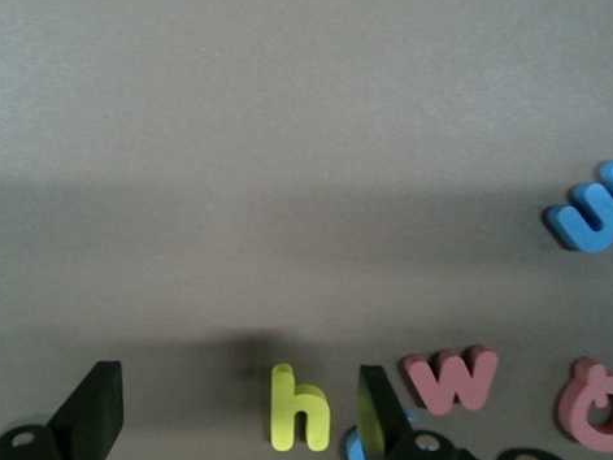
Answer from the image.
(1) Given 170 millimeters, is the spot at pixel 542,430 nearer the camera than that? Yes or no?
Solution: No
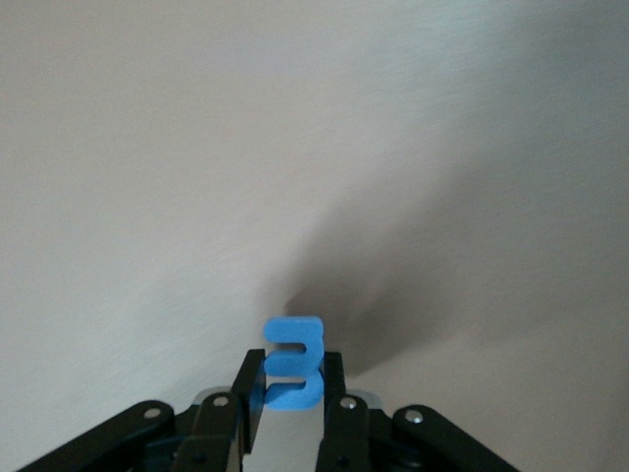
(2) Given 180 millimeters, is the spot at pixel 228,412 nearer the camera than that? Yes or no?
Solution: Yes
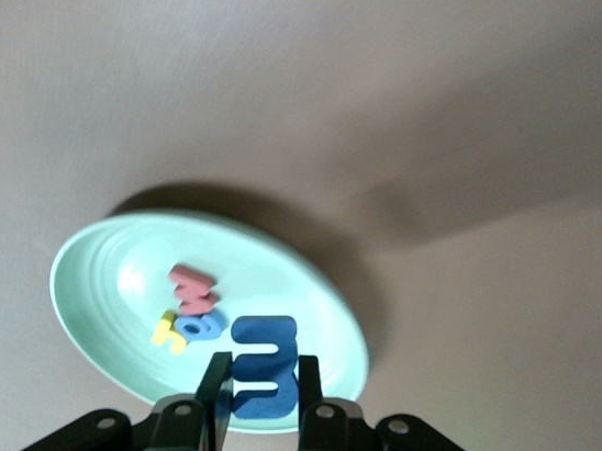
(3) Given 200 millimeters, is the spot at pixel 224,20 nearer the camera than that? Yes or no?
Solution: Yes
